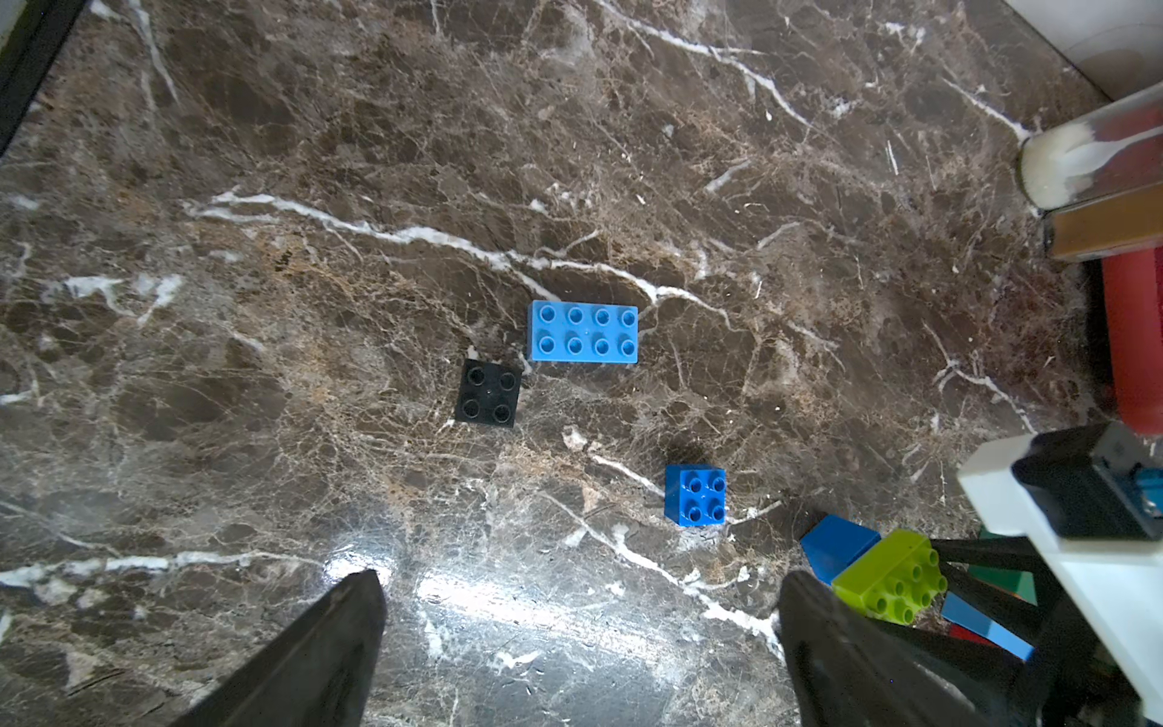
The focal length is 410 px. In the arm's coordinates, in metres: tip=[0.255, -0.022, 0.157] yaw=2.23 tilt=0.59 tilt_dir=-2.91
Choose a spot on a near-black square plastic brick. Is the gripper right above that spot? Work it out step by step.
Near-black square plastic brick: pixel (490, 385)
Spot straight below the gripper: (508, 470)
Error right in the picture ≈ -0.012 m
Error up in the picture ≈ 0.047 m
Picture right, in the arm's axes = (cos(yaw), sin(yaw)) = (cos(2.23), sin(2.23)) = (-0.612, 0.790)
Picture up, in the arm's axes = (-sin(yaw), cos(yaw)) = (-0.790, -0.612)
Move = error right · picture right + error up · picture up = -0.012 · (-0.612, 0.790) + 0.047 · (-0.790, -0.612) = (-0.030, -0.038) m
Target = tip + move = (0.255, -0.022) + (-0.030, -0.038) = (0.225, -0.060) m
Length of the move = √((-0.030)² + (-0.038)²) = 0.048 m
Lined up (within 0.02 m)? 0.048 ≥ 0.02, so no
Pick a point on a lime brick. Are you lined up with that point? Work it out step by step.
Lime brick: pixel (894, 581)
Spot straight below the gripper: (508, 470)
Error right in the picture ≈ 0.213 m
Error up in the picture ≈ -0.059 m
Picture right, in the arm's axes = (cos(yaw), sin(yaw)) = (cos(2.23), sin(2.23)) = (-0.612, 0.790)
Picture up, in the arm's axes = (-sin(yaw), cos(yaw)) = (-0.790, -0.612)
Move = error right · picture right + error up · picture up = 0.213 · (-0.612, 0.790) + (-0.059) · (-0.790, -0.612) = (-0.084, 0.204) m
Target = tip + move = (0.255, -0.022) + (-0.084, 0.204) = (0.171, 0.182) m
Length of the move = √((-0.084)² + 0.204²) = 0.221 m
Lined up (within 0.02 m)? 0.221 ≥ 0.02, so no
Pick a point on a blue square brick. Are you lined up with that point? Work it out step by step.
Blue square brick: pixel (838, 541)
Spot straight below the gripper: (508, 470)
Error right in the picture ≈ 0.219 m
Error up in the picture ≈ -0.052 m
Picture right, in the arm's axes = (cos(yaw), sin(yaw)) = (cos(2.23), sin(2.23)) = (-0.612, 0.790)
Picture up, in the arm's axes = (-sin(yaw), cos(yaw)) = (-0.790, -0.612)
Move = error right · picture right + error up · picture up = 0.219 · (-0.612, 0.790) + (-0.052) · (-0.790, -0.612) = (-0.093, 0.205) m
Target = tip + move = (0.255, -0.022) + (-0.093, 0.205) = (0.162, 0.183) m
Length of the move = √((-0.093)² + 0.205²) = 0.225 m
Lined up (within 0.02 m)? 0.225 ≥ 0.02, so no
